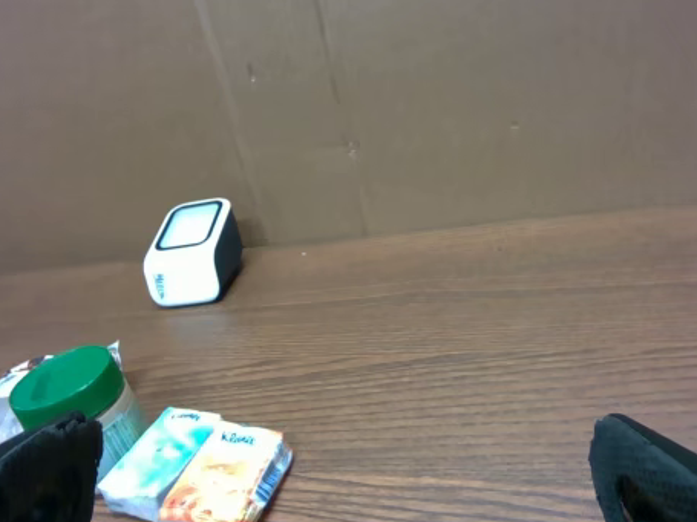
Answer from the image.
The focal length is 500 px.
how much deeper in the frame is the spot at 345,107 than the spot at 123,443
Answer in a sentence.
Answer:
That's about 25.2 centimeters.
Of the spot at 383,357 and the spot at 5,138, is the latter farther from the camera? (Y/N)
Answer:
Y
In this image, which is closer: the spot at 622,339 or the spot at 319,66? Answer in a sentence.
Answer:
Pretty sure it's the spot at 622,339.
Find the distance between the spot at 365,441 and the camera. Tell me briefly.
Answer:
Maybe 34.0 centimeters.
